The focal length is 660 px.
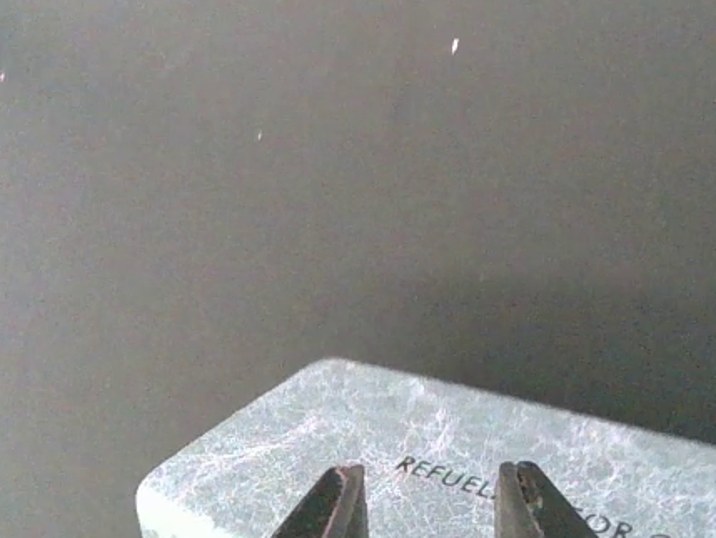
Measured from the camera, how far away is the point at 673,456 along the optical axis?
0.390 feet

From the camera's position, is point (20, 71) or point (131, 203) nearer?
point (131, 203)

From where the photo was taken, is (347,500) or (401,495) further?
(401,495)

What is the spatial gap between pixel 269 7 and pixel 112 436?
185 millimetres

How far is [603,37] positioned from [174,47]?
7.95 inches

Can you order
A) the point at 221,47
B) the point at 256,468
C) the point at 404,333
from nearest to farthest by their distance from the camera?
1. the point at 256,468
2. the point at 404,333
3. the point at 221,47

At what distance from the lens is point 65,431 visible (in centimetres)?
28.4

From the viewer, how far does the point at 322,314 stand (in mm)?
218

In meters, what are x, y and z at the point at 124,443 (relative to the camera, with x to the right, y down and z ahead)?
(-0.090, 0.068, 0.260)

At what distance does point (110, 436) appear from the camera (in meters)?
0.266

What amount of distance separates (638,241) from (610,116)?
0.123 ft

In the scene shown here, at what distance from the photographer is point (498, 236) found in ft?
0.613

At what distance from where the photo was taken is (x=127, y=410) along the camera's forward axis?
26.4 cm

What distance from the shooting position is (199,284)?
0.845ft

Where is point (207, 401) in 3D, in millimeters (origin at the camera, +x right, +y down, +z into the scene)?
(-53, 48, 239)

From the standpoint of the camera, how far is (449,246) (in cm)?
19.5

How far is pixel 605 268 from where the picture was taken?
166 millimetres

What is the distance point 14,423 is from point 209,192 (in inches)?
5.72

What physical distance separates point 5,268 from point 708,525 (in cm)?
34.3

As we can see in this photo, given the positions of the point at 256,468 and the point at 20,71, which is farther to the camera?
the point at 20,71

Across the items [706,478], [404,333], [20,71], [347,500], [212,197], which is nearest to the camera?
[347,500]

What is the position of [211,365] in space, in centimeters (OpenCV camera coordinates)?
(-5.3, 3.5, 24.3)

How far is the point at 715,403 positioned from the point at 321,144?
0.153 metres
